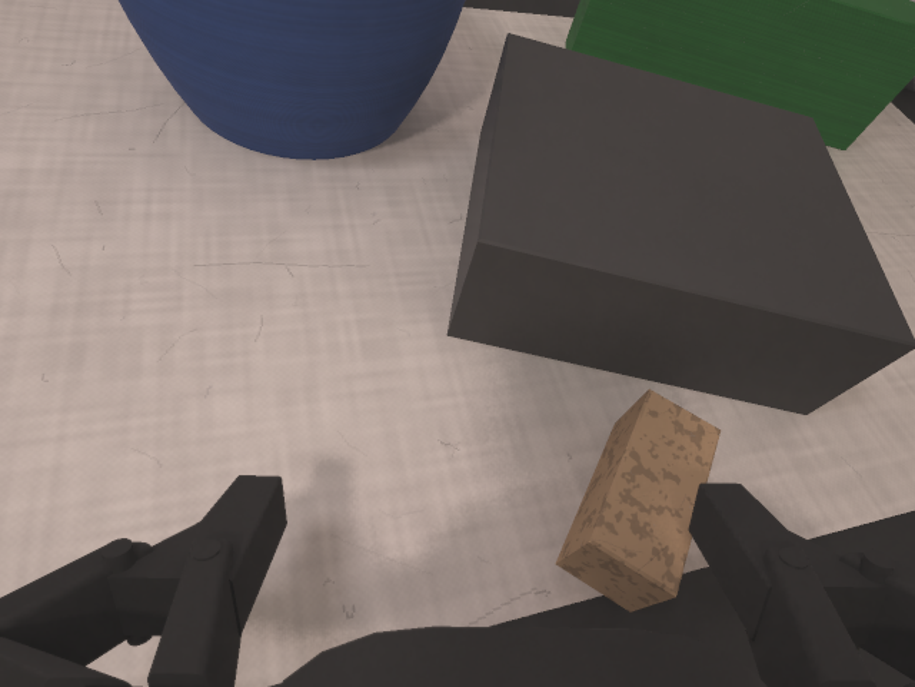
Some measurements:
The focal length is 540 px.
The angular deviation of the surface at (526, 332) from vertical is 0 deg.
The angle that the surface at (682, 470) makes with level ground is 0 deg.
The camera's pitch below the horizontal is 54 deg.
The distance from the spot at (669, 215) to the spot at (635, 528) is 10.3 centimetres.
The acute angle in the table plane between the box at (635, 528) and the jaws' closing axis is 61 deg.
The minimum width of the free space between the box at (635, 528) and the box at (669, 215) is 2.1 centimetres.
